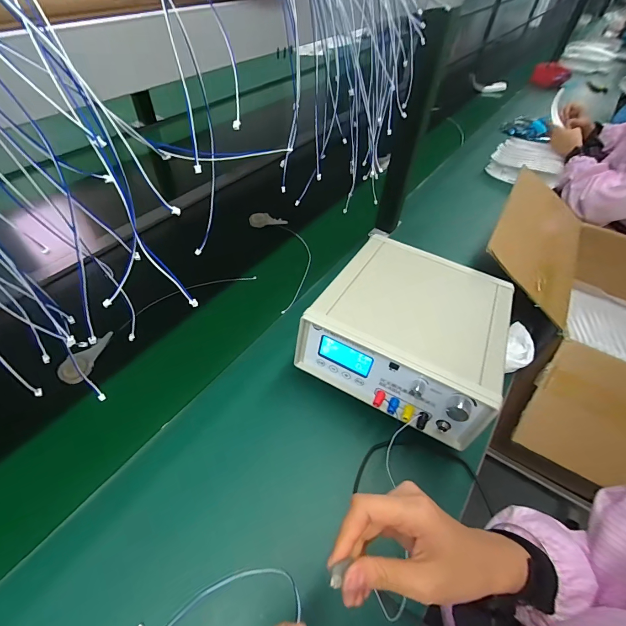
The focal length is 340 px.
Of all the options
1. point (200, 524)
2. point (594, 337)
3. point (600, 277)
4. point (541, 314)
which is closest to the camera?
point (200, 524)

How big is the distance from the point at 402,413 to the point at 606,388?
14.96 inches

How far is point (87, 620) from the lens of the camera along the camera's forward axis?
345 millimetres

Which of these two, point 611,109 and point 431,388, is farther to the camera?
point 611,109

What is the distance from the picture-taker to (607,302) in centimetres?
85.9

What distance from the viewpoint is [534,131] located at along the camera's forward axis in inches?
45.02

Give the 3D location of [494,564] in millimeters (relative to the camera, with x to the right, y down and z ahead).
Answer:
(135, 187, 251)

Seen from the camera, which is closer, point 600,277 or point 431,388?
point 431,388

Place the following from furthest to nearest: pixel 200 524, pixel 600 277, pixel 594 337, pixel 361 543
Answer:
pixel 600 277, pixel 594 337, pixel 200 524, pixel 361 543

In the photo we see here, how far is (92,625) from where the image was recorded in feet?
1.12

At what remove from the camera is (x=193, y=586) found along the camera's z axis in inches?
15.01

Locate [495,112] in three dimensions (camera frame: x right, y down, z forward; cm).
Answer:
(67.6, -74.4, 125.0)

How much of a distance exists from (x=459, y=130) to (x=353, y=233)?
2.530 feet

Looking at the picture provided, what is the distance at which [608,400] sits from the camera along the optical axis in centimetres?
56.2

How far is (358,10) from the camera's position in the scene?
35.0cm

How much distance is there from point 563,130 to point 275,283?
94.4 cm

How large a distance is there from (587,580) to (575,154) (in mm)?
1010

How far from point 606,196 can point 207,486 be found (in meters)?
1.06

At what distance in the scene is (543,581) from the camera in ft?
0.88

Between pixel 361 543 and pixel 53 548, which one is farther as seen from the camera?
pixel 53 548

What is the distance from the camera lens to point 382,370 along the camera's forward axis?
43.6 centimetres

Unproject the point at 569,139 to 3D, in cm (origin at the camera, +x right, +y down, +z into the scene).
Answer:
(70.8, -48.0, 93.2)

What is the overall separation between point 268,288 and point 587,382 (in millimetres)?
594
